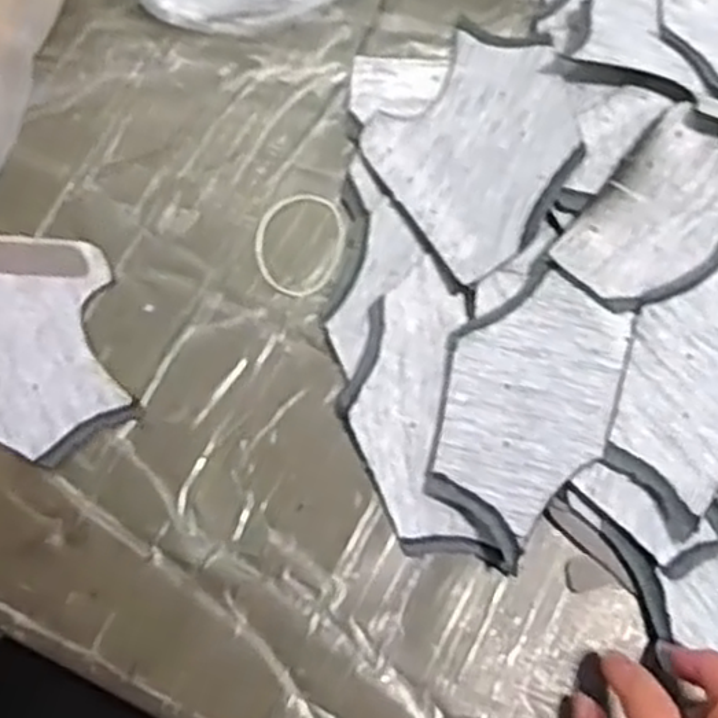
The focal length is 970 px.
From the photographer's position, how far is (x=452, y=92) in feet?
1.66

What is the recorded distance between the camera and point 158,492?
0.45 meters

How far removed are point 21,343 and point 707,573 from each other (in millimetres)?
339

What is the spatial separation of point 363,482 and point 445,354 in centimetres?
7.2

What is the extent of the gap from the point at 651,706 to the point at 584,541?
0.09 meters

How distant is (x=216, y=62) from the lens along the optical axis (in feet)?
1.71

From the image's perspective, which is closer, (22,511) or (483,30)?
(22,511)

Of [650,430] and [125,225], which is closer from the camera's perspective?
[650,430]

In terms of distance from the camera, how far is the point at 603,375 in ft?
1.46

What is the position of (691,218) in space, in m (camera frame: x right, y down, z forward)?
(0.154, -0.065, 0.451)

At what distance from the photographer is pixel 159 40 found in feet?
1.73

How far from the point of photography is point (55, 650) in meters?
0.43

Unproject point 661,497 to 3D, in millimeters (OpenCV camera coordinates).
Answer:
(134, 62, 426)

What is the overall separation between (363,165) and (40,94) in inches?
6.72

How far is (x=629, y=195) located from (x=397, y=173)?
114 millimetres

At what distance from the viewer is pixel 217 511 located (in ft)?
1.48

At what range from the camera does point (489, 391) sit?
0.45 metres

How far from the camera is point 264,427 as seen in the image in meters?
0.46

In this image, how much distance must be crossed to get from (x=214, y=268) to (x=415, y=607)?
0.19m

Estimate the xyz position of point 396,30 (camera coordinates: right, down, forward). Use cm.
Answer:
(2.0, -17.3, 52.3)

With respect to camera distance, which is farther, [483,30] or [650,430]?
[483,30]
